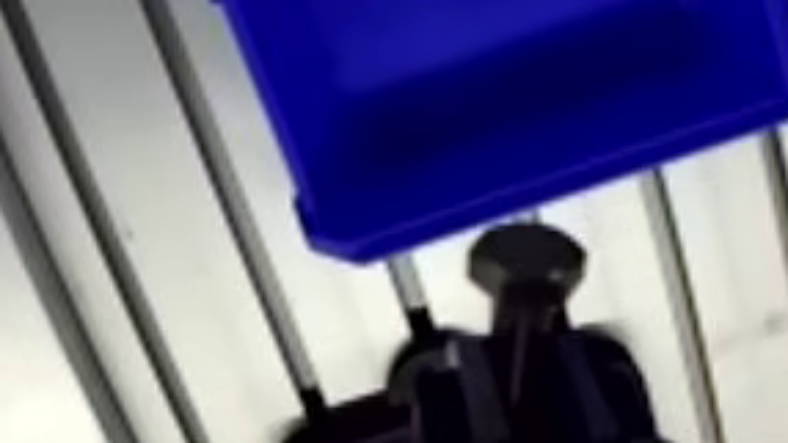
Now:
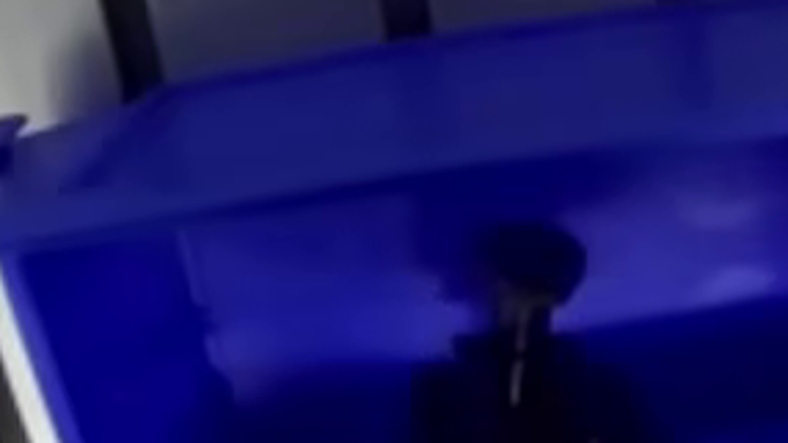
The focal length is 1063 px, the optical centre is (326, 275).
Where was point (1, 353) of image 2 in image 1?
[204, 105]
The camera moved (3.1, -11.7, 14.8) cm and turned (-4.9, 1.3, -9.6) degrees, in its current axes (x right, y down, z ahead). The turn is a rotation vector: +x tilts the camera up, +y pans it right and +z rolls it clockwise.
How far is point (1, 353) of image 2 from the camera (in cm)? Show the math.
In image 1: (204, 105)
Lens distortion: too large to triangulate
Estimated depth: about 22.0 cm
